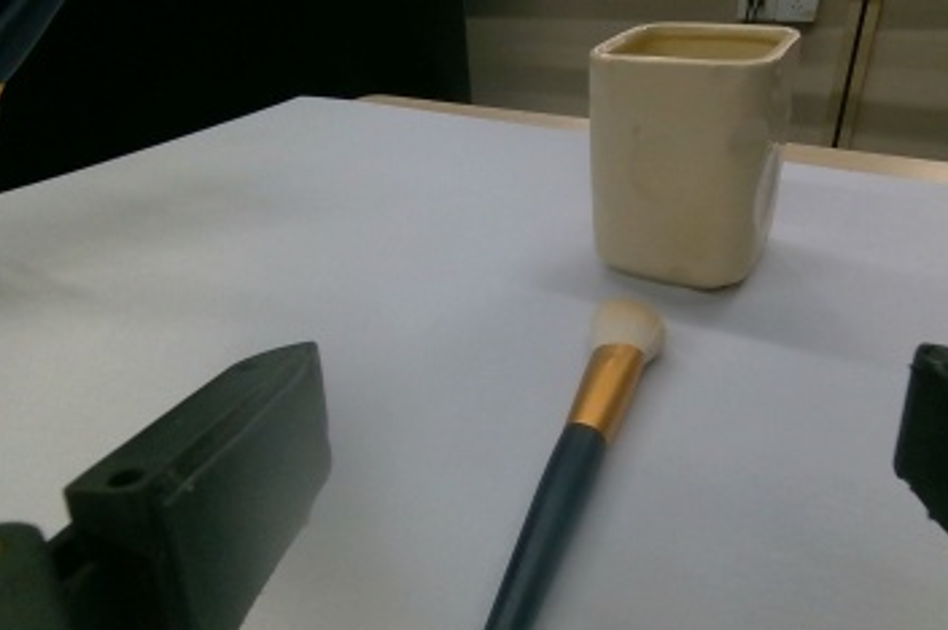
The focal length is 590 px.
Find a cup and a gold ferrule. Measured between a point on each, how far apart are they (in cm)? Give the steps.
Cup: pixel (690, 79), depth ≈ 23.2 cm
Gold ferrule: pixel (615, 367), depth ≈ 22.6 cm
Offset across the image ≈ 11.8 cm
Depth offset = 23.2 - 22.6 = 0.6 cm
Total distance = sqrt(offset across the image^2 + depth offset^2) = sqrt(11.8^2 + 0.6^2) = 11.8 cm
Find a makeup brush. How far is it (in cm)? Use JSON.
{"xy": [626, 321], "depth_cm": 24.3}
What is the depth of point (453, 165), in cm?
46.1
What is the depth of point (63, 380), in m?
0.265
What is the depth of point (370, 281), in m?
0.322
